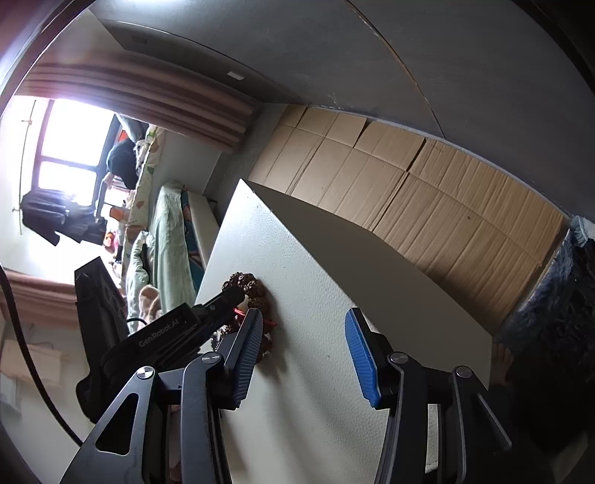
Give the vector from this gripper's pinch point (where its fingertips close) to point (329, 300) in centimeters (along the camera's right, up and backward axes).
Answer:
(1.8, 0.6, -2.7)

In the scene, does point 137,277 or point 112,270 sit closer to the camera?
point 137,277

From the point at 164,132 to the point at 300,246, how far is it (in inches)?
65.80

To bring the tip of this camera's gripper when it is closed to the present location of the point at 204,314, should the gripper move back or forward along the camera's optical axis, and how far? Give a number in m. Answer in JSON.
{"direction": "forward", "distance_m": 0.047}

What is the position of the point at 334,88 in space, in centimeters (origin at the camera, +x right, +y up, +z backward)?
(11.3, 56.1, -60.9)

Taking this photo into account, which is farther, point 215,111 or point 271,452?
point 215,111

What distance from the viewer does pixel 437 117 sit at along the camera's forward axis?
41.2 cm

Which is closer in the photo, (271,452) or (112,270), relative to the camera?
(271,452)

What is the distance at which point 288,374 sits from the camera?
178 millimetres

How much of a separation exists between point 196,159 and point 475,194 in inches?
68.06

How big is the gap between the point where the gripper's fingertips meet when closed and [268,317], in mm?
90

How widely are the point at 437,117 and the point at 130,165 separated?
212.8 cm

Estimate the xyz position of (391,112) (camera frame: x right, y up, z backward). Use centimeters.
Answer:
(27.8, 43.9, -56.4)

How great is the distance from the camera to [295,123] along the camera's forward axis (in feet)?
3.459

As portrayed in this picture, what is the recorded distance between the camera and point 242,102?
1.305 meters

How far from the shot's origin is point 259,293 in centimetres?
21.7

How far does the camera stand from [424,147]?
539mm

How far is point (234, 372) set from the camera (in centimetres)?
7.3

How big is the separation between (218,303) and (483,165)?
2.079 ft

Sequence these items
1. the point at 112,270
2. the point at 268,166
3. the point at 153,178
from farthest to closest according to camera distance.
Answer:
the point at 112,270 → the point at 153,178 → the point at 268,166

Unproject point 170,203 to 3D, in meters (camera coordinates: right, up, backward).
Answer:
(-0.767, 0.308, -1.167)

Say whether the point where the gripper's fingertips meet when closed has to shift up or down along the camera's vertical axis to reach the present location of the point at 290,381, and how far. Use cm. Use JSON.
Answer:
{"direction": "down", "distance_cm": 7.0}

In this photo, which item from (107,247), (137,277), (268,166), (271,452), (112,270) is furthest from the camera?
(107,247)

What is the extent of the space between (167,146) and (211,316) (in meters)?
1.670

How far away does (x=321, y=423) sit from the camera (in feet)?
0.462

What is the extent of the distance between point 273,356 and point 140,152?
6.333 feet

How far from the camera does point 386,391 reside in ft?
0.221
